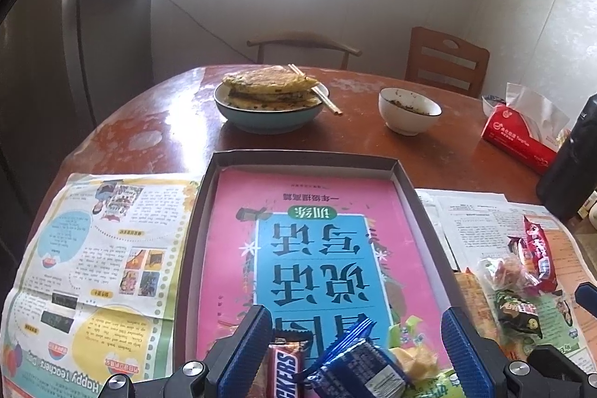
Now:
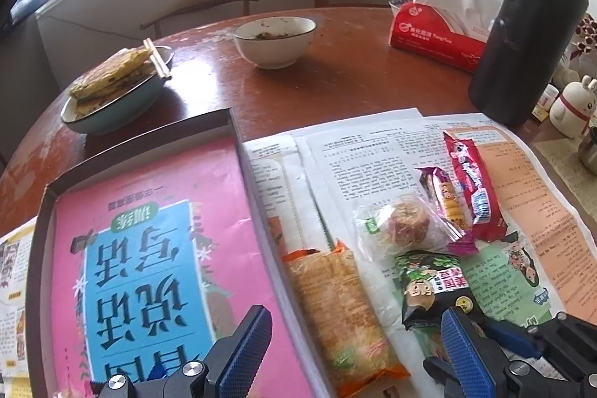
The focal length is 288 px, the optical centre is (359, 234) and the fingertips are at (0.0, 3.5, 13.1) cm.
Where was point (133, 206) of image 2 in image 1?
[311, 204]
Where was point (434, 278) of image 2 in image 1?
[520, 304]
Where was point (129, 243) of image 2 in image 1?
[310, 230]
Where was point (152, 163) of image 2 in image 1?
[327, 177]
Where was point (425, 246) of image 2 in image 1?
[516, 284]
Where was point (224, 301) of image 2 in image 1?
[398, 290]
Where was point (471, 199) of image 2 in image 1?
[538, 262]
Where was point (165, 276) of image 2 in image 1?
[349, 263]
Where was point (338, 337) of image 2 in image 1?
[475, 322]
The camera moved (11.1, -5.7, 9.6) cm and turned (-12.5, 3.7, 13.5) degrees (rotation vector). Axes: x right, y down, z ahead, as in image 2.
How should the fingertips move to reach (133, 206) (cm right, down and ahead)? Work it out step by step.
Same point in image 1: (311, 204)
Lens distortion: too large to triangulate
Depth by eye ~ 19.0 cm
Right of the camera ~ -19.4 cm
Down from the camera ~ -2.4 cm
From the fingertips = (right, down, depth) - fingertips = (-19.4, -2.4, 19.0) - (0.0, 3.5, 13.1) = (-19.4, -5.9, 5.9) cm
If I closed now, would that point be between the fingertips? no
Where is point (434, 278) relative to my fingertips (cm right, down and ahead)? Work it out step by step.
Same point in image 1: (520, 304)
Lens distortion: noticeable, but triangulation still works here
Corrected for the turn = (520, 304) rotated by (12.5, -3.7, -13.5) degrees = (498, 204)
Disparity in y = 204 - 278 = -74 px
Pixels from centre = 204 - 234 = -30 px
Depth = (focal length * move down - pixels from centre * move ahead) / disparity = (288 * (-5.7) - (-30) * 9.6) / (-74) = (-1641.6 - (-288)) / (-74) = -1353.6 / (-74) = 18.3 cm
Right of the camera ~ 4.9 cm
Down from the camera ~ 2.9 cm
From the fingertips = (right, down, depth) - fingertips = (4.9, 2.9, 18.3) - (0.0, 3.5, 13.1) = (4.9, -0.6, 5.2) cm
If I closed now, would that point be between the fingertips? no
